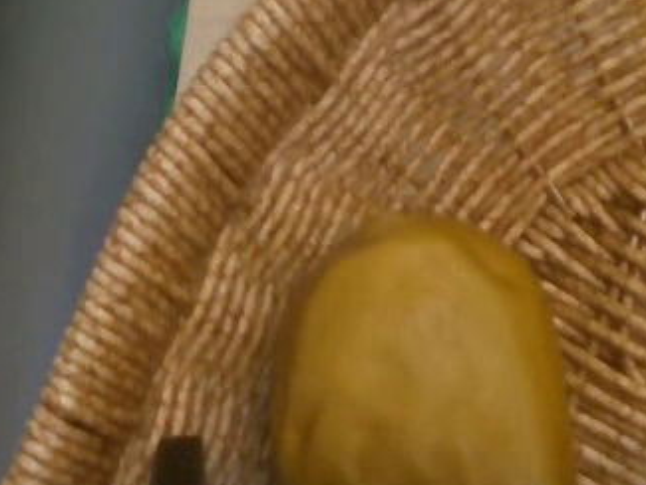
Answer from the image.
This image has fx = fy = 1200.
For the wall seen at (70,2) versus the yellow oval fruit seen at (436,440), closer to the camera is the yellow oval fruit.
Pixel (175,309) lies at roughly 21.5 centimeters from the camera.
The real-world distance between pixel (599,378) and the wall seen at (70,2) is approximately 33.0 centimeters.
